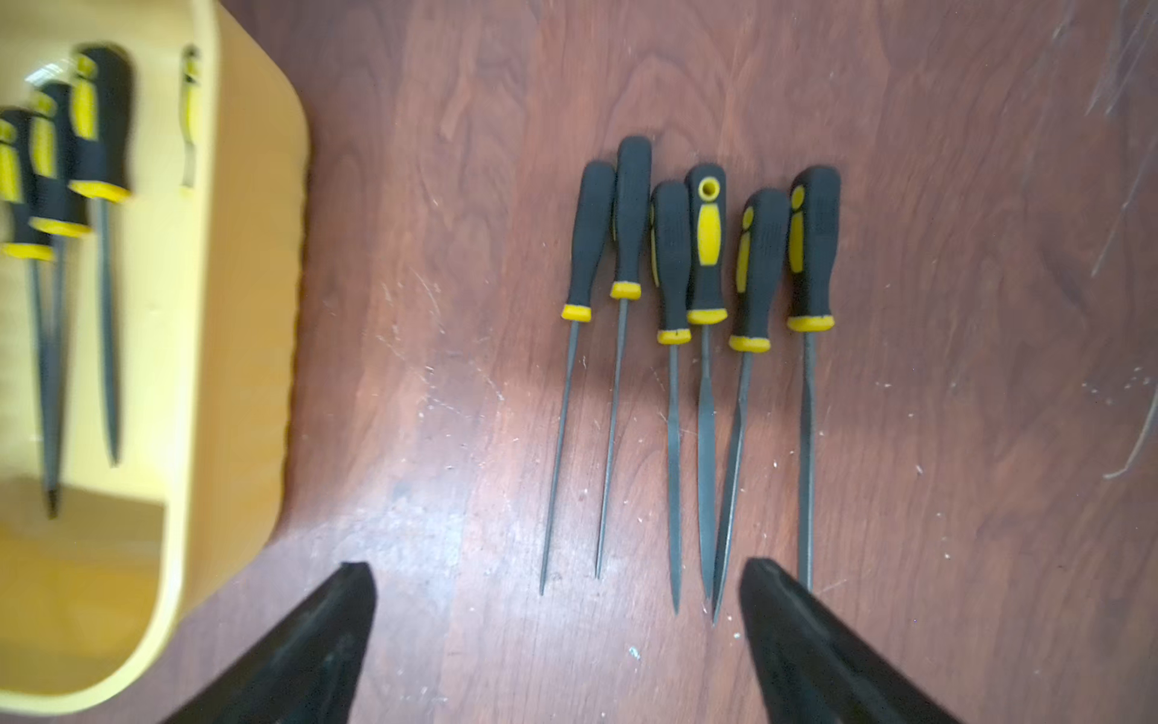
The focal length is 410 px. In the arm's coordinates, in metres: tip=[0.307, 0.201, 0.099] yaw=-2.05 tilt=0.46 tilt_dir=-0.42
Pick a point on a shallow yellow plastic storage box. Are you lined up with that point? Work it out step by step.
Shallow yellow plastic storage box: at (219, 375)
Where the gripper would land: (569, 476)
Error right in the image ≈ -0.114 m
Error up in the image ≈ 0.043 m
Image right, in the arm's axes = (cos(yaw), sin(yaw)) = (cos(-2.05), sin(-2.05)) = (-0.461, -0.887)
Image up, in the arm's axes = (-sin(yaw), cos(yaw)) = (0.887, -0.461)
Move = error right * image right + error up * image up = -0.114 * (-0.461, -0.887) + 0.043 * (0.887, -0.461) = (0.091, 0.081) m
Goal = tip + move = (0.307, 0.201) + (0.091, 0.081) = (0.398, 0.282) m
Length of the move = sqrt(0.091^2 + 0.081^2) = 0.122 m
Lined up (within 0.02 m)? 0.122 >= 0.02, so no
